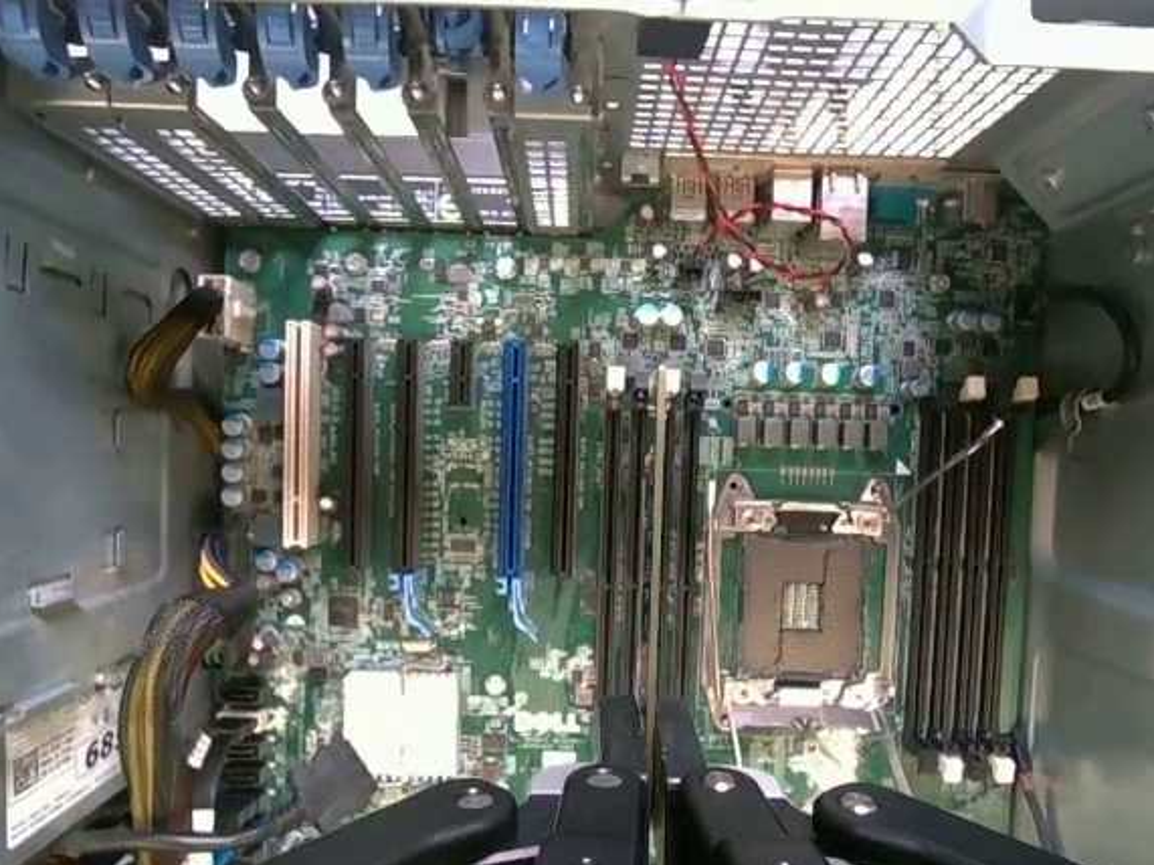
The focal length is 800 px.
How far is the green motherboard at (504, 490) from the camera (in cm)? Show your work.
True span ≈ 26.8 cm
Edge pixels: (226, 480), (917, 505)
Span in the image = √((917 − 226)² + (505 − 480)²) = 691 px
Distance = focal length × true span ÷ span in the image = 800 × 26.8 ÷ 691 = 31.0 cm
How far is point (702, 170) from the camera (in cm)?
28.3
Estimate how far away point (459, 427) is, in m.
0.310
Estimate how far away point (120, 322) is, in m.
0.252
